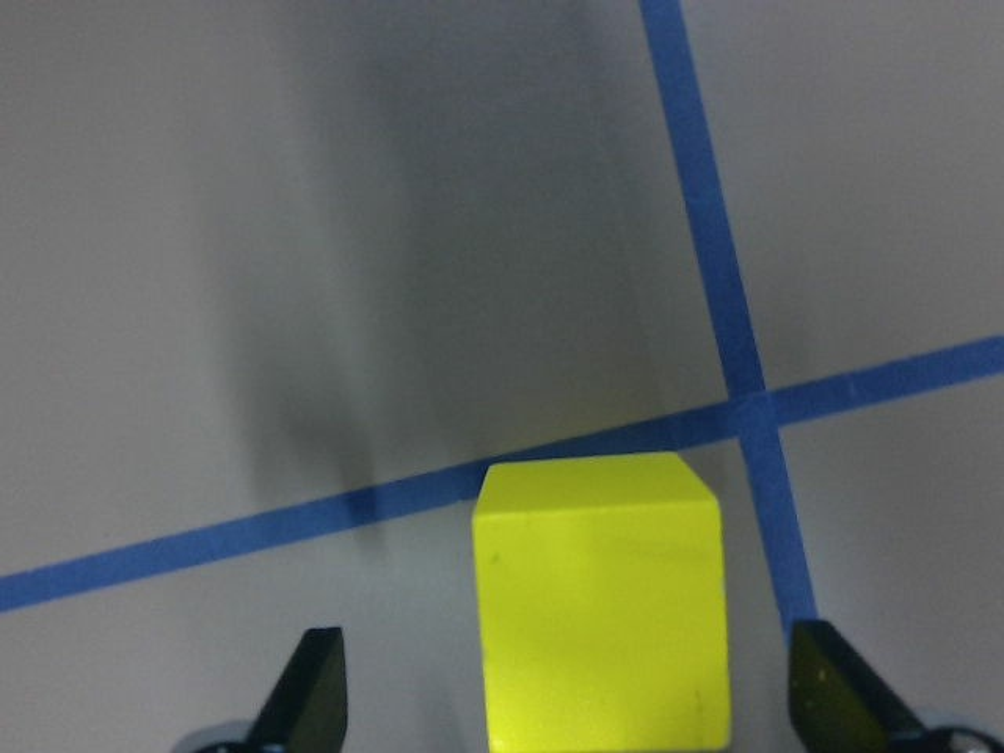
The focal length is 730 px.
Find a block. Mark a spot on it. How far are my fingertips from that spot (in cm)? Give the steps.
Where the fingertips would meet: at (562, 640), depth ≈ 16.0 cm
Block: at (601, 568), depth ≈ 14.5 cm
Forward = object depth - fingertip depth = 14.5 - 16.0 = -1.5 cm
Right of the fingertips ≈ 0.7 cm
Down from the fingertips ≈ -2.0 cm
Straight-line distance = sqrt(forward^2 + right^2 + down^2) = sqrt((-1.5)^2 + 0.7^2 + (-2.0)^2) = 2.6 cm
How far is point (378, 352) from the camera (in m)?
0.193
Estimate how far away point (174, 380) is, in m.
0.195
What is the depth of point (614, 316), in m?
0.189
